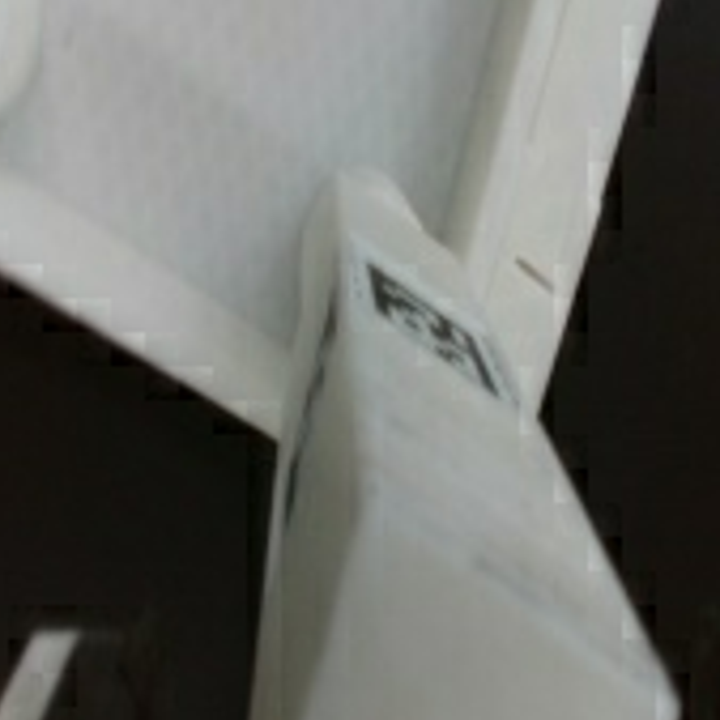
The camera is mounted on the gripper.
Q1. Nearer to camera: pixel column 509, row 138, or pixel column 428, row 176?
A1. Pixel column 509, row 138, by the look of it.

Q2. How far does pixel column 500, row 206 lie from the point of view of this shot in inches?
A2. Around 6.4 inches.

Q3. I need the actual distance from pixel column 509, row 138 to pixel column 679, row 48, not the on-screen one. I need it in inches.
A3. About 2.6 inches.

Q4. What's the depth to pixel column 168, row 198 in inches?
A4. About 7.1 inches from the camera.

